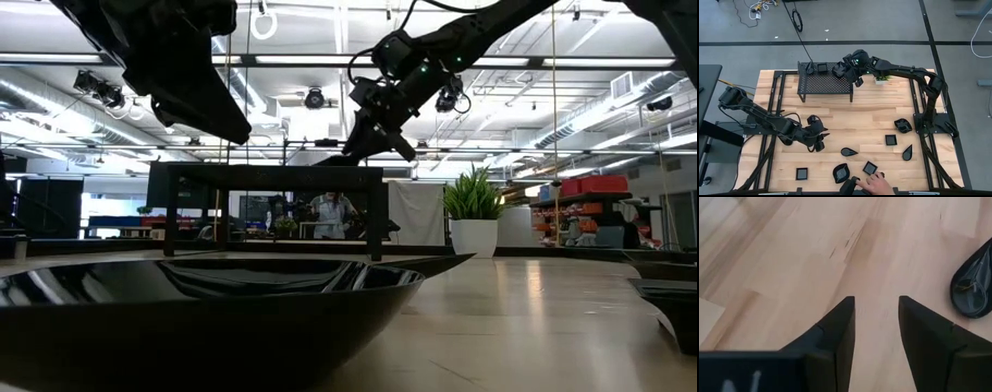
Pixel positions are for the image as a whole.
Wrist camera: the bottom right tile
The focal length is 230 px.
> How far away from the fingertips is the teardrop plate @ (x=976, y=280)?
Something like 0.168 metres.
